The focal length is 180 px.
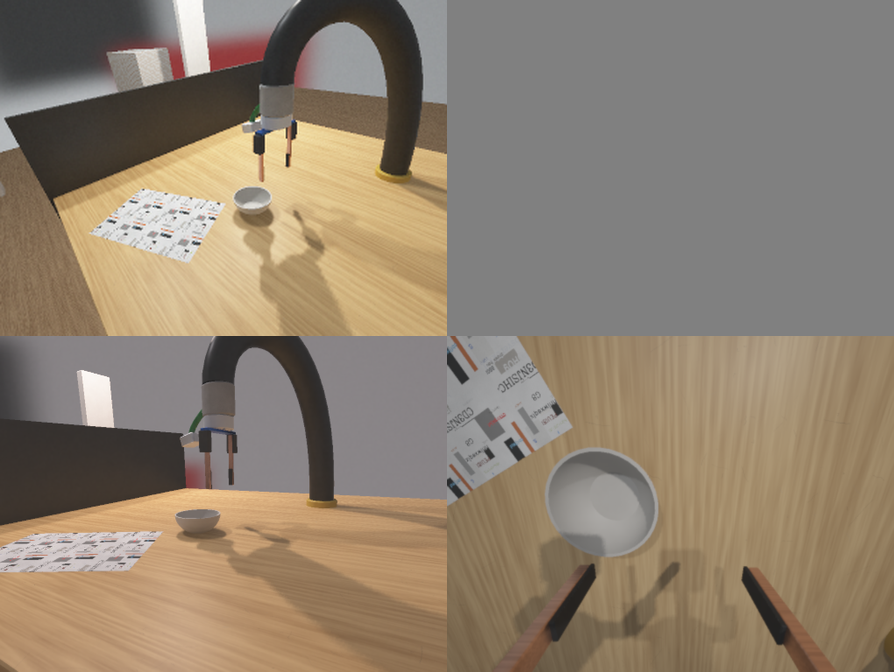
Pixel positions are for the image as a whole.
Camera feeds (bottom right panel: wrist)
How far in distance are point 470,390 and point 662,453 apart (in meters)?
0.190

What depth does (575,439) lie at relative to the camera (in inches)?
7.03

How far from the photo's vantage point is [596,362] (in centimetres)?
15.9

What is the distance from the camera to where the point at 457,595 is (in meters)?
0.242

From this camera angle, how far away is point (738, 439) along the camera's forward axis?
0.174 meters

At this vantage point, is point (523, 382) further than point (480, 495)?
No

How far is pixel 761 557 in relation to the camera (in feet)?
0.691

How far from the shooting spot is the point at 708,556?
0.212 meters

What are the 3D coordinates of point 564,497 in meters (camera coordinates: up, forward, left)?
(0.006, 0.173, 0.103)

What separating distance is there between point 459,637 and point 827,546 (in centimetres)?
51.8

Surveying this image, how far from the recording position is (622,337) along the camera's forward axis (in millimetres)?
153

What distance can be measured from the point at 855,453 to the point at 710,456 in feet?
0.464

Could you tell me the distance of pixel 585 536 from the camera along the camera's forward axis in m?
0.181

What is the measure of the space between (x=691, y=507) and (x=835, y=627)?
25.7 centimetres

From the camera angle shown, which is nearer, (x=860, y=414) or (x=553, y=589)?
(x=860, y=414)

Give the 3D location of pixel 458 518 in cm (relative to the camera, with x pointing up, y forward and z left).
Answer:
(-1.7, 20.8, 24.7)

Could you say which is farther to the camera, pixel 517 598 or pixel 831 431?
pixel 517 598
